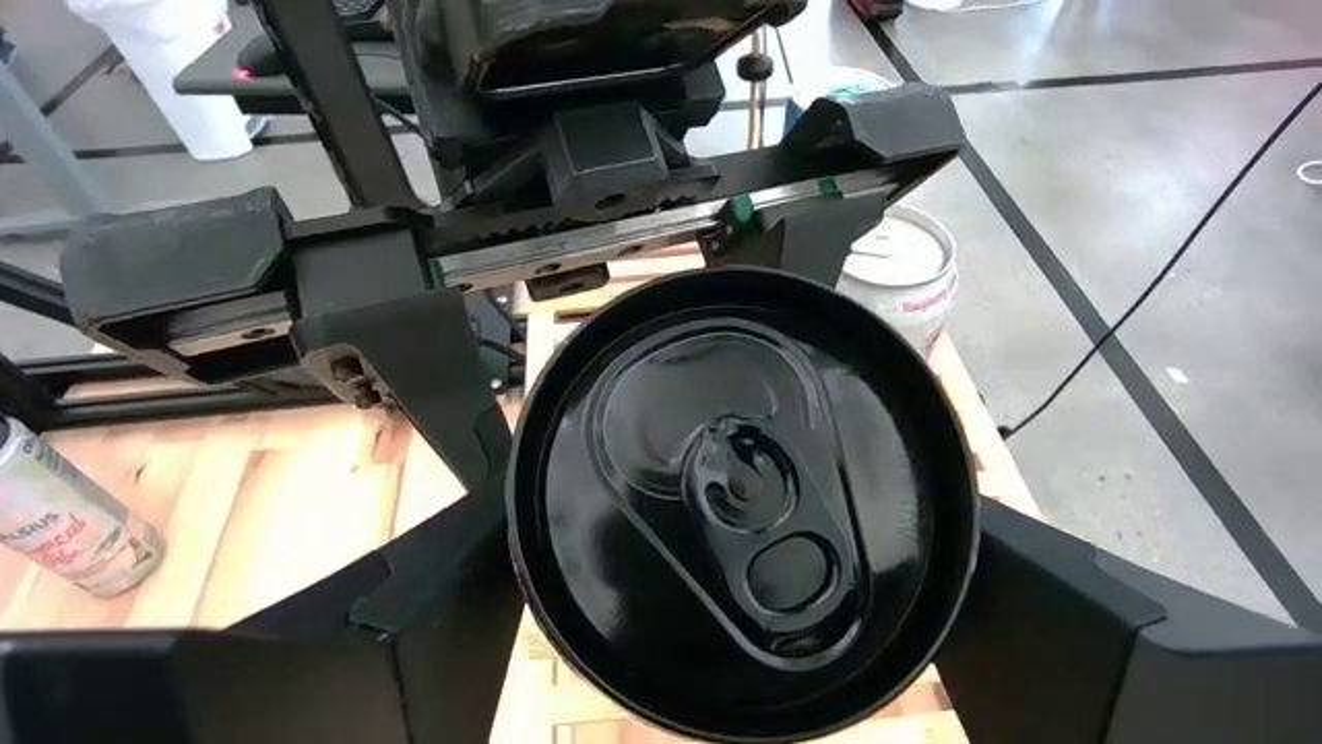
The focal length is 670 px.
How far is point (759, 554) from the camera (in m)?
0.078
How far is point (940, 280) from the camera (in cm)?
26.0
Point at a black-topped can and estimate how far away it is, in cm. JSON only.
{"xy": [740, 494], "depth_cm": 7.9}
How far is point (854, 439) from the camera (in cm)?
8.5
